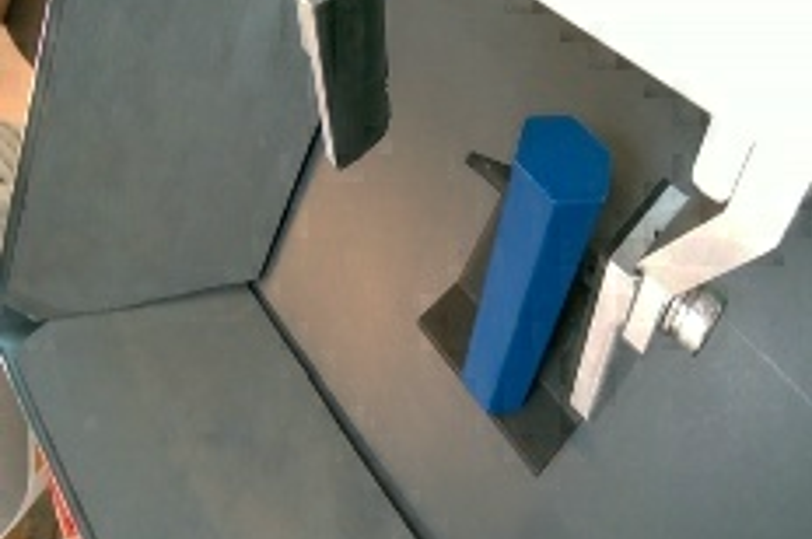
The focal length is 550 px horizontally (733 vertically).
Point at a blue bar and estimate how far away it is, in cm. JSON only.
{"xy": [558, 190], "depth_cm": 25.0}
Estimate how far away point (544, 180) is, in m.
0.252
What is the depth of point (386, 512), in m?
0.458
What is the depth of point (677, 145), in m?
0.337
